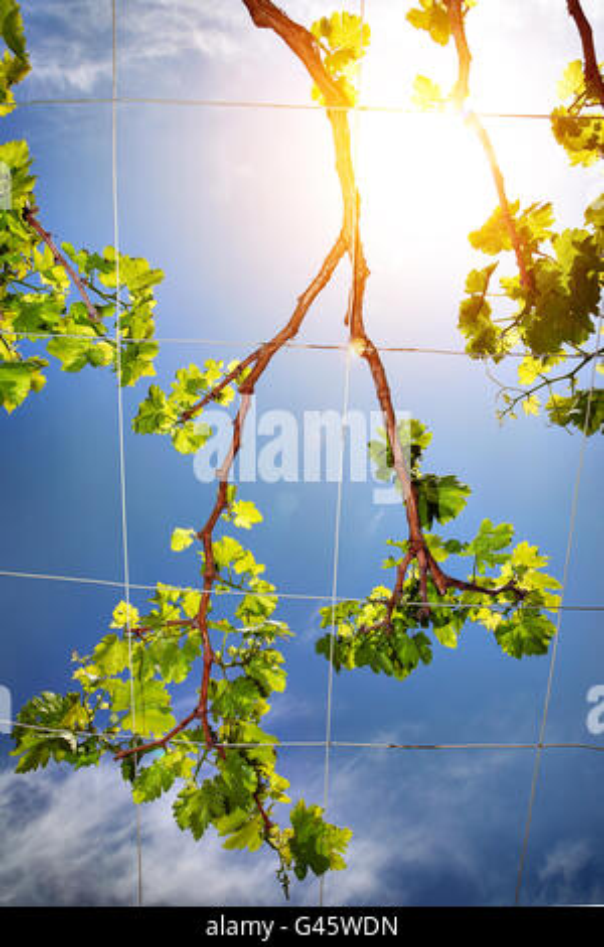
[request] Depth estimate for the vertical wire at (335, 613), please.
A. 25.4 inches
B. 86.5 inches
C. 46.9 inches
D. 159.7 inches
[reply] C
